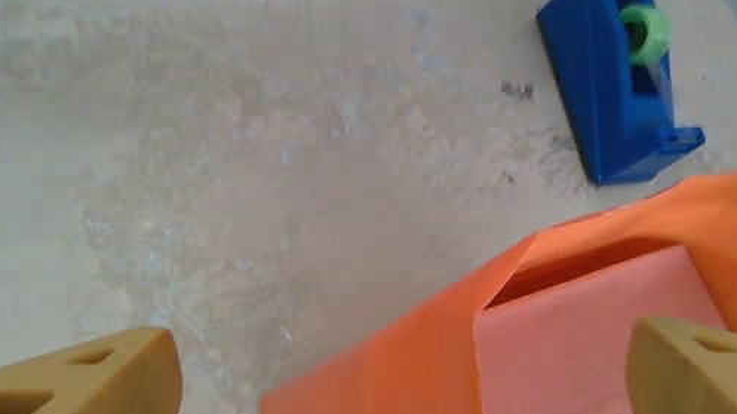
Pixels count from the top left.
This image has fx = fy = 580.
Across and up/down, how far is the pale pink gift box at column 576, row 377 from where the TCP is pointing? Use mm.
Roughly 58 millimeters right and 80 millimeters down.
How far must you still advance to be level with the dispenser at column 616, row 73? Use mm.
Roughly 312 millimeters ahead of the tips.
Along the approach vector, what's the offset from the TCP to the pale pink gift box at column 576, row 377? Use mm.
The pale pink gift box at column 576, row 377 is 64 millimeters ahead.
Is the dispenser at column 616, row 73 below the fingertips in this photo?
No.
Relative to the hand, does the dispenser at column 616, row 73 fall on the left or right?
Confirmed: right.
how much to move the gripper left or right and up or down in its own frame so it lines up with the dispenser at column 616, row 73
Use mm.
The sideways and vertical offset from the gripper's axis to the dispenser at column 616, row 73 is 152 millimeters right and 66 millimeters down.
